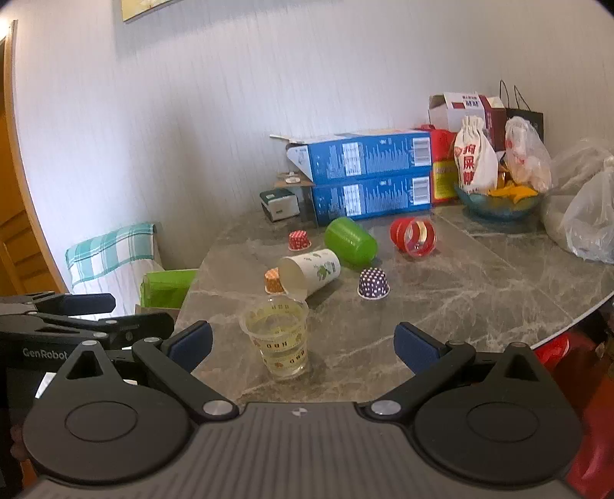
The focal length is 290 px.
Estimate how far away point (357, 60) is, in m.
0.77
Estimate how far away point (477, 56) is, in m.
0.73
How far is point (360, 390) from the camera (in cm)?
27.6
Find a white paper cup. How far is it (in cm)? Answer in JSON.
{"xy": [307, 272], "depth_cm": 41.8}
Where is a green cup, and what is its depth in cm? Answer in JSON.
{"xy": [355, 247], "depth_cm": 48.2}
